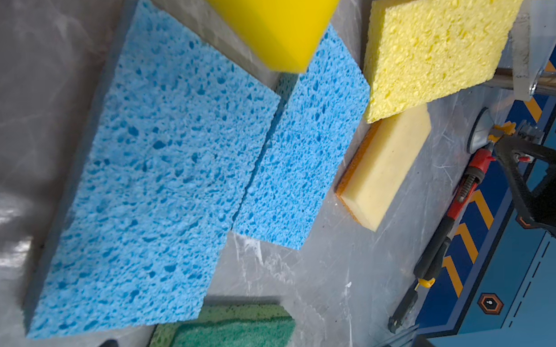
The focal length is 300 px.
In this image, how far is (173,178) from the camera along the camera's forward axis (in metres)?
0.125

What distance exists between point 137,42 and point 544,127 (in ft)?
2.890

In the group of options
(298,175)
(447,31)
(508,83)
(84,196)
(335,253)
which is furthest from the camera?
(508,83)

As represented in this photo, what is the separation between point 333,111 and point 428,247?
1.480 feet

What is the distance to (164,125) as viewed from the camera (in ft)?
0.378

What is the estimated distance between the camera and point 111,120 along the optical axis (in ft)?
0.333

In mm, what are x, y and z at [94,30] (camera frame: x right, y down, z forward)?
(-64, -47, 104)

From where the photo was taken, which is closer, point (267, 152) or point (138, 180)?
point (138, 180)

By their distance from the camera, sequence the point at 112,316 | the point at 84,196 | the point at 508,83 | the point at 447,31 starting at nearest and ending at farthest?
the point at 84,196 < the point at 112,316 < the point at 447,31 < the point at 508,83

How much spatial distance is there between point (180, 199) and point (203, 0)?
8.0 cm

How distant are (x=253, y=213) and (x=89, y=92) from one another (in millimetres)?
96

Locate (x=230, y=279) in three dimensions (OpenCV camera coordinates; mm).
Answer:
(-32, 66, 195)

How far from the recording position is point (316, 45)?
14.6cm

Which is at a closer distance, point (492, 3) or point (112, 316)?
point (112, 316)

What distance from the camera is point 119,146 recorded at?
10.5 centimetres

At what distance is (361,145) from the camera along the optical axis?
0.260 metres

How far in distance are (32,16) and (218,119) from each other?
0.225ft

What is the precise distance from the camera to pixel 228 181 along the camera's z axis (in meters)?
0.147

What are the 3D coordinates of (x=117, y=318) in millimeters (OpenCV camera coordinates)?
(-70, 59, 125)

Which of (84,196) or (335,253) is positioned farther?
(335,253)

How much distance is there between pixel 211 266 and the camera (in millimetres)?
155

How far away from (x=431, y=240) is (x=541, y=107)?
17.22 inches

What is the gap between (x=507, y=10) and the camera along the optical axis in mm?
226
